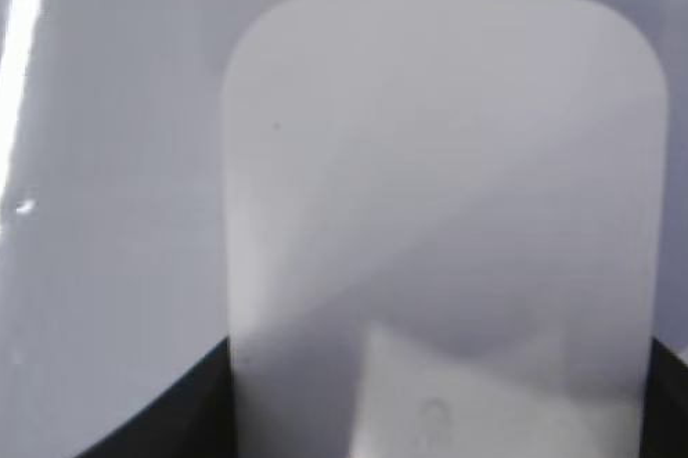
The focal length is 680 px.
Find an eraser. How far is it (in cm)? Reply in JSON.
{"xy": [438, 170], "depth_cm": 9.3}
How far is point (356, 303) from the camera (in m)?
0.097
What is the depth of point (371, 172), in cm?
9.3
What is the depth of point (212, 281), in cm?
14.1
